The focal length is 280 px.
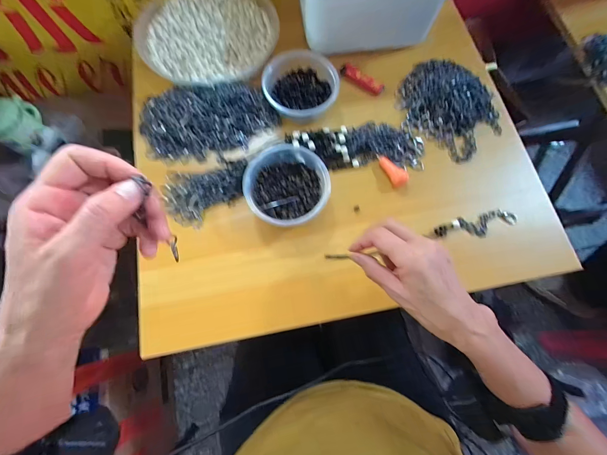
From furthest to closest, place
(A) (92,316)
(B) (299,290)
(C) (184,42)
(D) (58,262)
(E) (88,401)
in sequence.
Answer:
1. (E) (88,401)
2. (C) (184,42)
3. (B) (299,290)
4. (A) (92,316)
5. (D) (58,262)

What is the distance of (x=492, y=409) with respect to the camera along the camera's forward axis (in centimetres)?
28.6

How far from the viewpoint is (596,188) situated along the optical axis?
85.1cm

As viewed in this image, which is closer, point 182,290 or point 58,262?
point 58,262

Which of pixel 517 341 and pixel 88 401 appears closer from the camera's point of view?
pixel 88 401

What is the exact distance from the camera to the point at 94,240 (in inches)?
6.65

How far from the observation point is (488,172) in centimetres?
40.9

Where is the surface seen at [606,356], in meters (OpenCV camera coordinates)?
(0.749, 0.319, 0.687)

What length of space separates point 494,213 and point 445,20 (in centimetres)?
34.6

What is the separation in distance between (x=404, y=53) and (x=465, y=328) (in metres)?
0.444

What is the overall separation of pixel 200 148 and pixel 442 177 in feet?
1.208

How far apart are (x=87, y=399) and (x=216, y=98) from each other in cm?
60.2

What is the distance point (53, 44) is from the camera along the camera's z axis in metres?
0.540

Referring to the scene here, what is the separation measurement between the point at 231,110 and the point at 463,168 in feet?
1.186

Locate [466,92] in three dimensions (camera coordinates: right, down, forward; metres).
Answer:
(0.246, -0.205, 0.419)

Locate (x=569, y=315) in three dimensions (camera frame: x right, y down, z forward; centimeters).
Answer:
(74.5, 24.5, 77.6)

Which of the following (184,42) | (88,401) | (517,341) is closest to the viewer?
(184,42)

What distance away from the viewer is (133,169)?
0.612 feet

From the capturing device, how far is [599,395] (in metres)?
0.708

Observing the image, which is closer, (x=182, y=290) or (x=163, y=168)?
(x=182, y=290)

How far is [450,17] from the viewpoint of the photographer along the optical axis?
47.8 cm

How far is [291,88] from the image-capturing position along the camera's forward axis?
1.439ft

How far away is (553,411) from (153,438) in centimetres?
81.6
